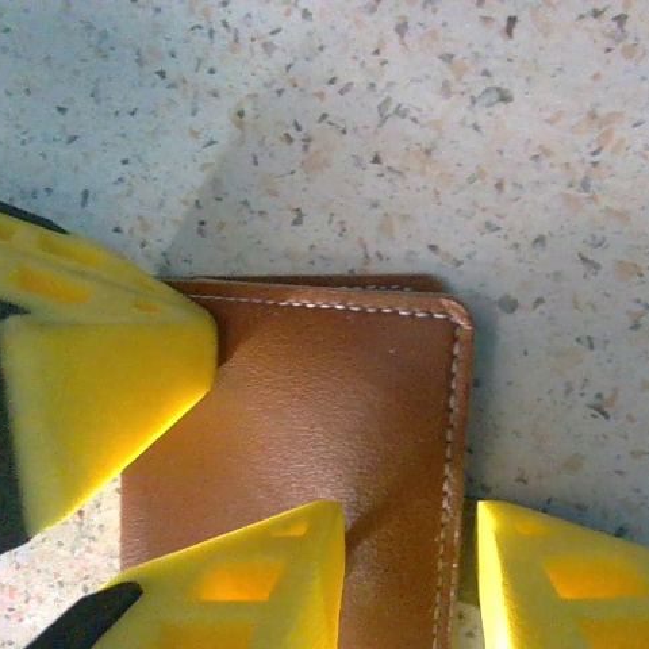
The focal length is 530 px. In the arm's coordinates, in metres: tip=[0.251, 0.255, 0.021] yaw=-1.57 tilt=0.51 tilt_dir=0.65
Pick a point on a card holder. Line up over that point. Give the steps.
Card holder: at (304, 433)
Spot straight below the gripper: (413, 521)
Gap right in the picture ≈ -0.021 m
Gap up in the picture ≈ 0.014 m
Picture right, in the arm's axes = (cos(yaw), sin(yaw)) = (cos(-1.57), sin(-1.57)) = (0.001, -1.000)
Picture up, in the arm's axes = (-sin(yaw), cos(yaw)) = (1.000, 0.001)
Move = gap right · picture right + gap up · picture up = -0.021 · (0.001, -1.000) + 0.014 · (1.000, 0.001) = (0.014, 0.021) m
Goal = tip + move = (0.251, 0.255) + (0.014, 0.021) = (0.265, 0.276) m
Length of the move = √(0.014² + 0.021²) = 0.025 m
Lined up already (within 0.02 m)? 0.025 ≥ 0.02, so no
